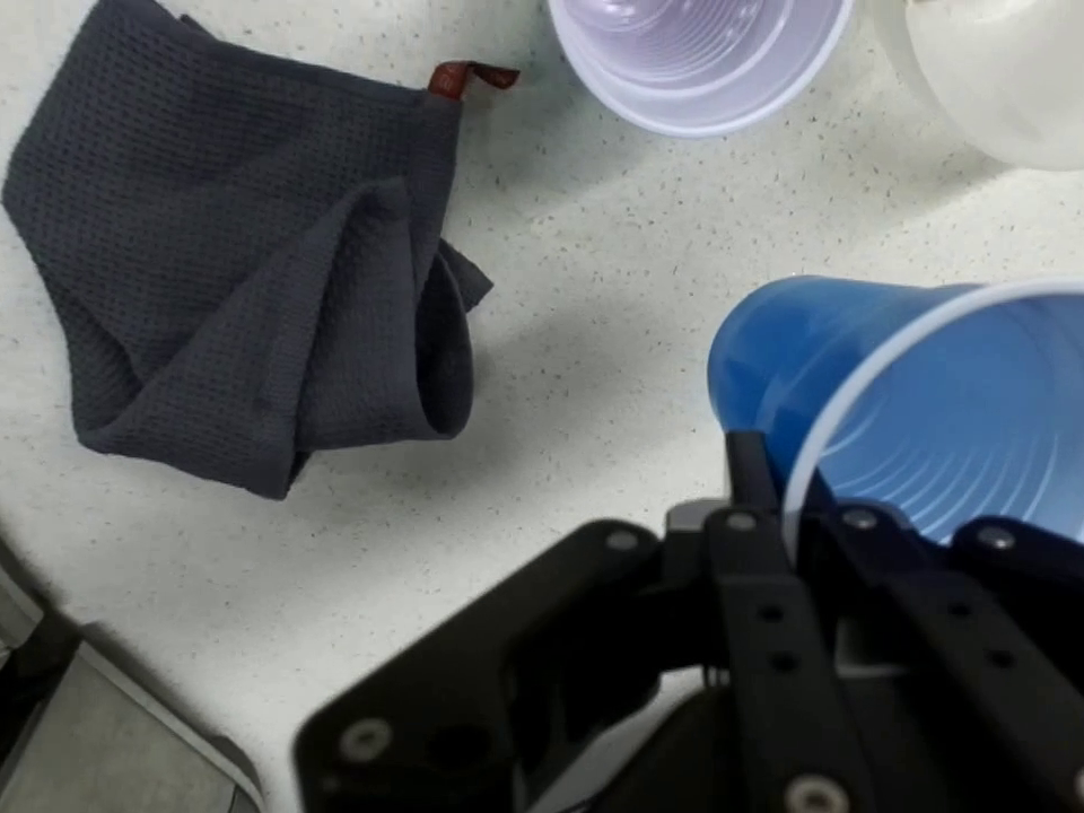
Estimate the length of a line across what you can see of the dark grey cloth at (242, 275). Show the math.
Real size ≈ 17.8 cm
Opposite edges: (190, 472), (299, 63)
Size in pixels = √((299 - 190)² + (472 - 63)²) = 423 px
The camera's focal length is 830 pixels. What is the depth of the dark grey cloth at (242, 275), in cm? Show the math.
Distance = focal length × real size / size in pixels = 830 × 17.8 / 423 = 34.9 cm
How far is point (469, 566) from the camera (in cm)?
47.7
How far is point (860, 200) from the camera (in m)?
0.411
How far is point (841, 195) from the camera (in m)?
0.407
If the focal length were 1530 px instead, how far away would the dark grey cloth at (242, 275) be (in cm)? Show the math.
Distance = focal length × real size / size in pixels = 1530 × 17.8 / 423 = 64.4 cm
